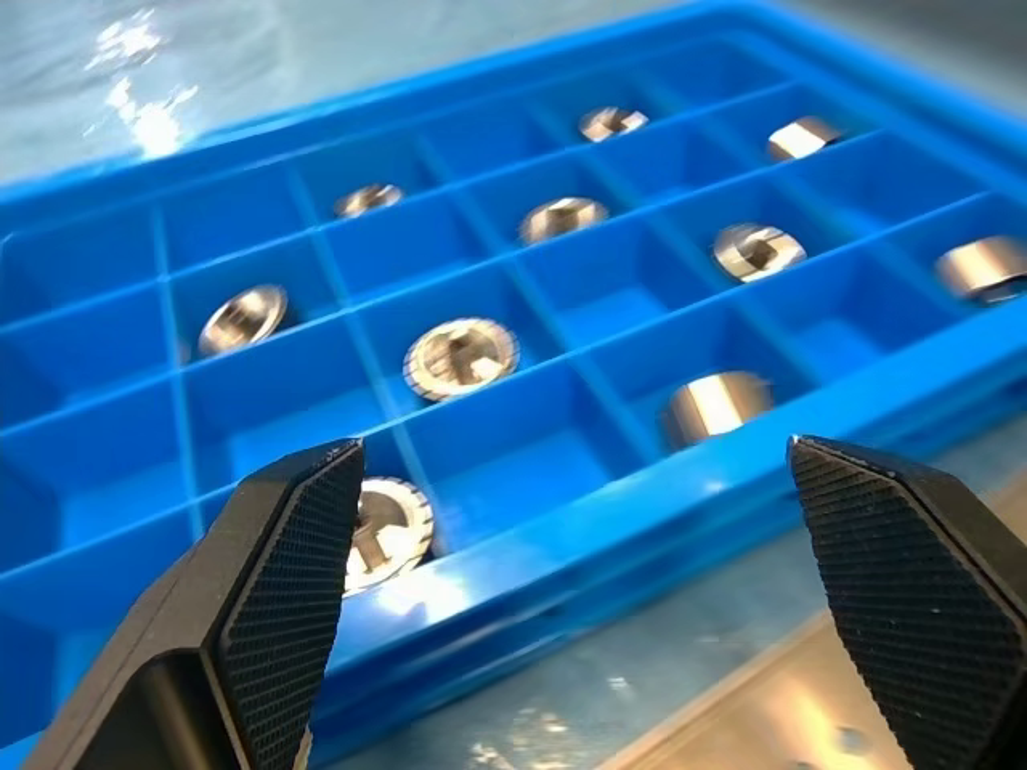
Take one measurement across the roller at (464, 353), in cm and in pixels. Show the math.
True size ≈ 3.5 cm
Opposite edges: (408, 379), (511, 333)
Size in the image = √((511 − 408)² + (379 − 333)²) = 113 px
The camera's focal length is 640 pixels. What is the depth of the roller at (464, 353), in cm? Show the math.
Distance from the camera = focal length × true size ÷ size in the image = 640 × 3.5 ÷ 113 = 19.8 cm
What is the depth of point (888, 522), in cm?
8.0
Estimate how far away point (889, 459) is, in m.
0.086
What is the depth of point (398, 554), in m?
0.147
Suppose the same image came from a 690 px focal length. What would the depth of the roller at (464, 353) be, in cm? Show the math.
Distance from the camera = focal length × true size ÷ size in the image = 690 × 3.5 ÷ 113 = 21.4 cm
